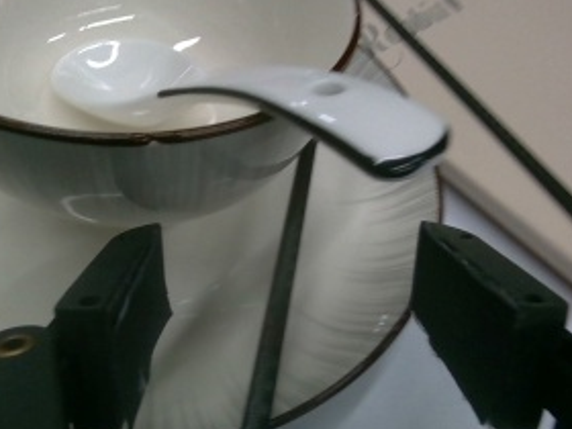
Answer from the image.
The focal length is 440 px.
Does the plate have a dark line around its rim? Yes, a dark brown line runs around its edge.
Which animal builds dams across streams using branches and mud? Beavers build dams out of branches and mud.
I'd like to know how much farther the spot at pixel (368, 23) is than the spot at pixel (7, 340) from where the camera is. It's 17.9 centimeters farther away.
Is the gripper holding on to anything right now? Nothing, its jaws look open
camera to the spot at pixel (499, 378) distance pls The camera is 7.0 centimeters from the spot at pixel (499, 378).
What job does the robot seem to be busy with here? Handling or arranging tableware
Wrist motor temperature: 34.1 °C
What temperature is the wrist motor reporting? 34.1 °C
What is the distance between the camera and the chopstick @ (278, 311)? It's roughly 13.2 centimeters from the lens.
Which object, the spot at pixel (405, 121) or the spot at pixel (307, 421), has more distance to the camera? The spot at pixel (307, 421) is further away.
